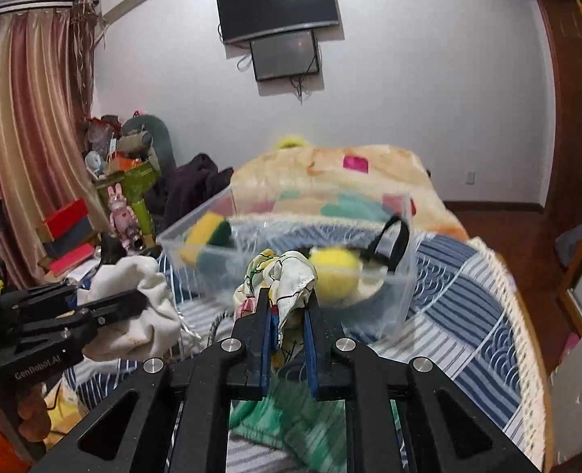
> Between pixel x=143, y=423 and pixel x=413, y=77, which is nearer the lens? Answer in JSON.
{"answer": "pixel x=143, y=423"}
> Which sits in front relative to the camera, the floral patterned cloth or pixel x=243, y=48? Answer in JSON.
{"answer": "floral patterned cloth"}
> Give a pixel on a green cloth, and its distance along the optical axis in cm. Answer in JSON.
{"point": [291, 421], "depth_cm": 12.3}
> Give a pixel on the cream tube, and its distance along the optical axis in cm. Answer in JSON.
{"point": null, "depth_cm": null}
